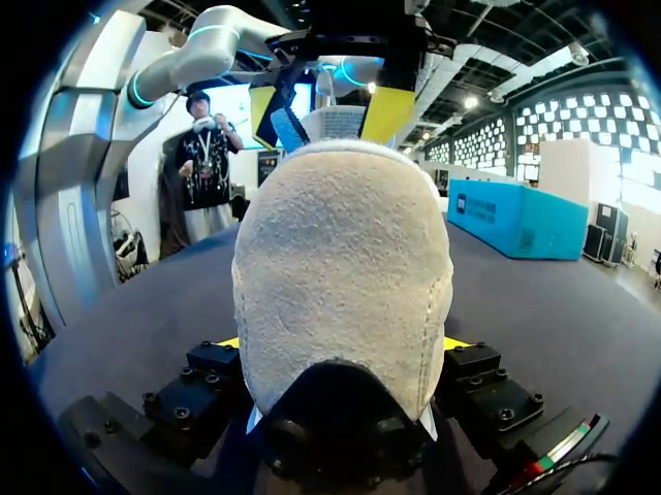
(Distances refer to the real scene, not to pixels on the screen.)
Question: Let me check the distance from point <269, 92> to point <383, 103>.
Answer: 7.1 centimeters

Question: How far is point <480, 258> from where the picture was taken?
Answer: 32.9 centimeters

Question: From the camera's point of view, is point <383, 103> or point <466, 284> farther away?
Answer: point <466, 284>

